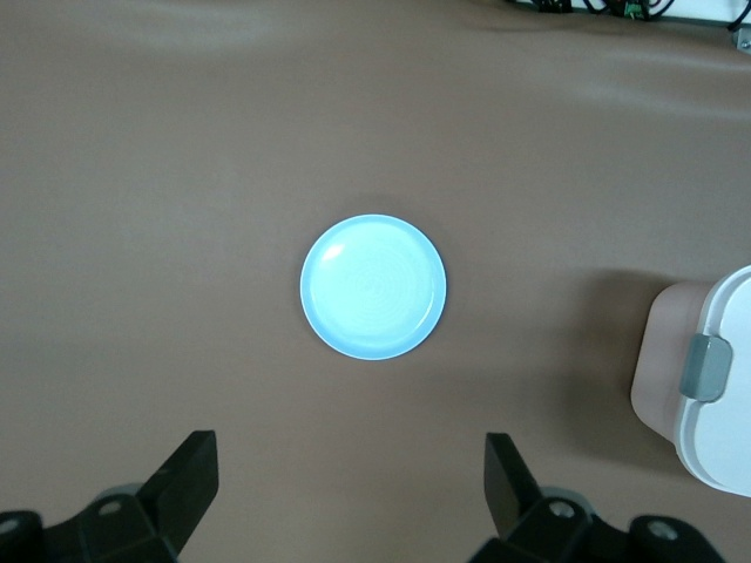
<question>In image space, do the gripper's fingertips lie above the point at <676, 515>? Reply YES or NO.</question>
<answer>YES.</answer>
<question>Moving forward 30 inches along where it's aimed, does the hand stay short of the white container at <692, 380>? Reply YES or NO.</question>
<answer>NO.</answer>
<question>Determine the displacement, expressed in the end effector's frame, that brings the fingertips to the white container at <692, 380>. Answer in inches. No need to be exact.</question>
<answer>13 inches to the right, 2 inches down, 11 inches forward.</answer>
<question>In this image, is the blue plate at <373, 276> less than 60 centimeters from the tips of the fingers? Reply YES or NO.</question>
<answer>YES.</answer>
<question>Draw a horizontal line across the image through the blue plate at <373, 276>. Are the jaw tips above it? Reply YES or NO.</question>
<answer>NO.</answer>
